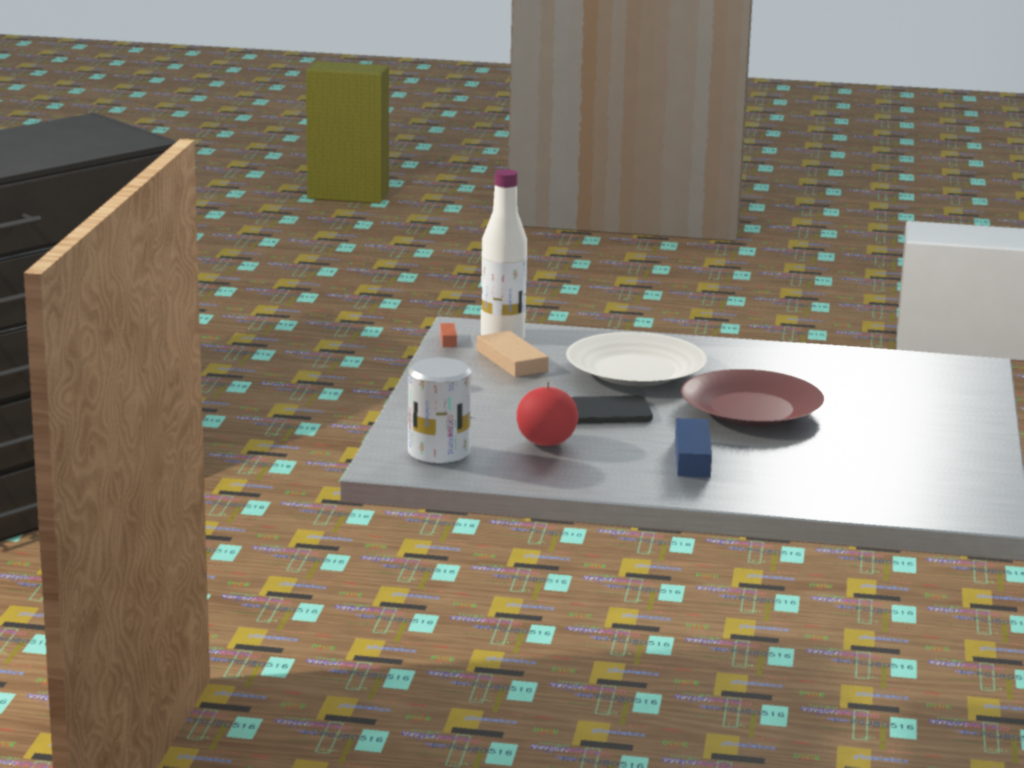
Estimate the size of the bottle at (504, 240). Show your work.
True span ≈ 22.1 cm
Edge pixels: (503, 331), (506, 169)
Span in the image = √((506 - 503)² + (331 - 169)²) = 162 px
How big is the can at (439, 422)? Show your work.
True span ≈ 12.5 cm
Edge pixels: (439, 358), (439, 464)
Span in the image = 464 - 358 = 106 px
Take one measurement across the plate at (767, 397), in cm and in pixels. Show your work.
True span ≈ 17.8 cm
Edge pixels: (683, 397), (824, 397)
Span in the image = 824 - 683 = 141 px
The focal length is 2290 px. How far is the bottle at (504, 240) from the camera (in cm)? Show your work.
Distance from the camera = focal length · true span / span in the image = 2290 · 22.1 / 162 = 312.4 cm
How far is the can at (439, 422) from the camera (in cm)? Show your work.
Distance from the camera = focal length · true span / span in the image = 2290 · 12.5 / 106 = 270.0 cm
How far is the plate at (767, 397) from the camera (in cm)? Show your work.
Distance from the camera = focal length · true span / span in the image = 2290 · 17.8 / 141 = 289.1 cm
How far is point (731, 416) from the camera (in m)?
2.848
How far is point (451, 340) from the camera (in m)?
3.068
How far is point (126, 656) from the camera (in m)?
3.042
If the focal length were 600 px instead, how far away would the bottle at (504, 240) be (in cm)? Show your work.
Distance from the camera = focal length · true span / span in the image = 600 · 22.1 / 162 = 81.9 cm
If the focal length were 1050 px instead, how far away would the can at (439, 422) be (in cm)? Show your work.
Distance from the camera = focal length · true span / span in the image = 1050 · 12.5 / 106 = 123.8 cm
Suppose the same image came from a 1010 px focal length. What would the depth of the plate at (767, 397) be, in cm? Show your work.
Distance from the camera = focal length · true span / span in the image = 1010 · 17.8 / 141 = 127.5 cm
